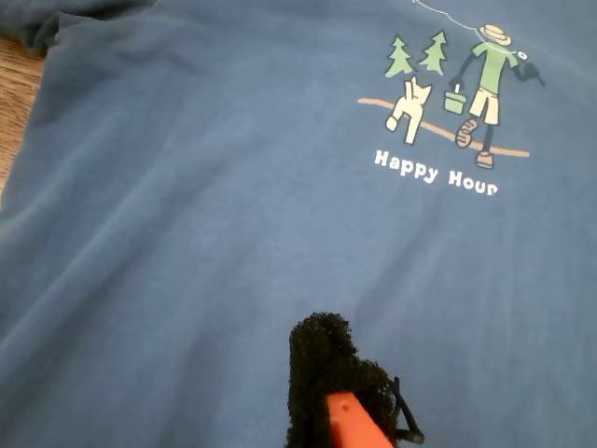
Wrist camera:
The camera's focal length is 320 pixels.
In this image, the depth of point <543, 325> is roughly 16 cm.
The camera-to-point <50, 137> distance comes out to 16 cm.
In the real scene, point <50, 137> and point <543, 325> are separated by 27 cm, point to point.
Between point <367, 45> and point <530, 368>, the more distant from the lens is point <367, 45>.
